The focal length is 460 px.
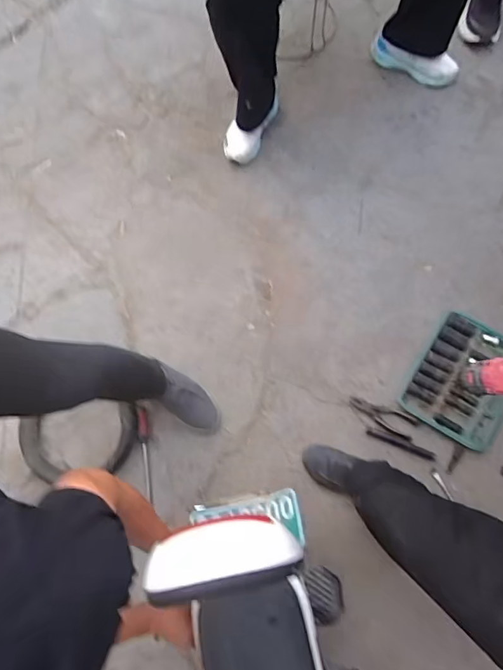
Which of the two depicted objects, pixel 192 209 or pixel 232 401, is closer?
pixel 232 401

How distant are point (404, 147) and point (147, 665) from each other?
5.329ft

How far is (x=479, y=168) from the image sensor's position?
141.3 centimetres

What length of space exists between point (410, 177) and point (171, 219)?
74.1cm

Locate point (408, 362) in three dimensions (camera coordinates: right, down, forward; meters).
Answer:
(0.425, 0.075, 1.272)

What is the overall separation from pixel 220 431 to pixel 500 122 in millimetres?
1255

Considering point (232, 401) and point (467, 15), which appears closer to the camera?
point (232, 401)

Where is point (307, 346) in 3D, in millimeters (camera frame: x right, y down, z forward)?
(156, 34, 1316)

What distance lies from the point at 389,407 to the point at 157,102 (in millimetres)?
1222

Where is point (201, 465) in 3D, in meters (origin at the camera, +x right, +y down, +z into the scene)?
(-0.132, 0.344, 1.213)

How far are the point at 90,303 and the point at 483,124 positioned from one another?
51.61 inches

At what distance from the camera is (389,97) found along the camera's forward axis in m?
1.51

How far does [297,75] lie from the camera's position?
5.080ft

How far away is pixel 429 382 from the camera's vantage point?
1.25 m

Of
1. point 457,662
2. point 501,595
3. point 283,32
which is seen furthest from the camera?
point 283,32

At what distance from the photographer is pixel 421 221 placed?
1.40 m

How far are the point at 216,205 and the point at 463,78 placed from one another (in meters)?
0.87

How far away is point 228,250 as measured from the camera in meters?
1.39

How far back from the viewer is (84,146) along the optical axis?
4.869ft

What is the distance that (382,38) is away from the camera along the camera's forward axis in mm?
1485

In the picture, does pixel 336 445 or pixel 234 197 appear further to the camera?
pixel 234 197

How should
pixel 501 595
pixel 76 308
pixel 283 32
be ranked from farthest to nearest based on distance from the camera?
1. pixel 283 32
2. pixel 76 308
3. pixel 501 595

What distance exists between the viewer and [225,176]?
1.45 meters
